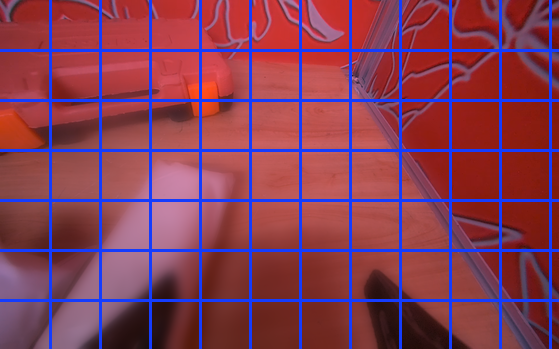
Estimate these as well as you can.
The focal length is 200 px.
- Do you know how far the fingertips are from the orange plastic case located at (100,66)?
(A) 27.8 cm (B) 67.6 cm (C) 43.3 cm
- A
